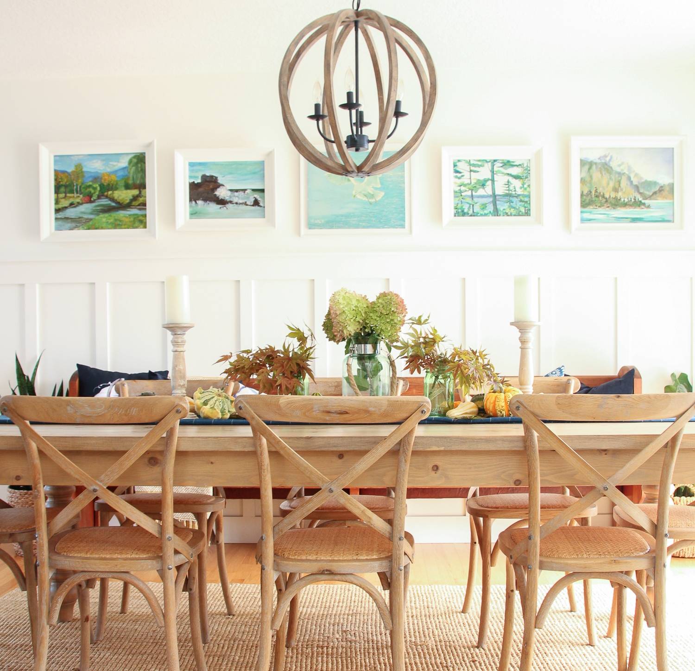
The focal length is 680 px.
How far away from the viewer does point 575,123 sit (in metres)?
3.95

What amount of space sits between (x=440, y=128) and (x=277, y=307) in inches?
55.3

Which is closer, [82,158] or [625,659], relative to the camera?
[625,659]

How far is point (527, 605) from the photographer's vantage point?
65.1 inches

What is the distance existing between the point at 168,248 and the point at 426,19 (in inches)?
73.5

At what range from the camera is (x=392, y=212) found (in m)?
3.91

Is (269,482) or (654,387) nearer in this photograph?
(269,482)

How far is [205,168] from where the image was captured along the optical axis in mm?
3922

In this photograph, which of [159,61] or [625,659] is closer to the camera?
[625,659]

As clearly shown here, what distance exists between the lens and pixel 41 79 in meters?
4.00

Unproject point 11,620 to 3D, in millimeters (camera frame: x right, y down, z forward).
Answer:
(-1227, 1041, 2484)

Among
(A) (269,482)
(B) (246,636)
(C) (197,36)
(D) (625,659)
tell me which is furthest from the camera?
(C) (197,36)

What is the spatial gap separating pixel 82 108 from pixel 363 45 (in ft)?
5.58

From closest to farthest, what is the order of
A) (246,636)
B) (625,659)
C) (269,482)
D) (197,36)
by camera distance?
(269,482), (625,659), (246,636), (197,36)

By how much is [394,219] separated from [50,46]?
206cm

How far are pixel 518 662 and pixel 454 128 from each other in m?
2.87

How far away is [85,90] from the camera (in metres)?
4.01

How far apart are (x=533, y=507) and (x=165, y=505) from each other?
35.2 inches

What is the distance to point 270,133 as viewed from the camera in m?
3.96

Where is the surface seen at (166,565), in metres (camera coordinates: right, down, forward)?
(-0.45, 0.57, 1.69)

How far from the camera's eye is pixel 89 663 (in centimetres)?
209

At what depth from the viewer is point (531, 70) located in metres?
3.94

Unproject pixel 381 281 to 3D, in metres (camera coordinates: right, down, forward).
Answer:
(0.19, -0.31, 3.93)
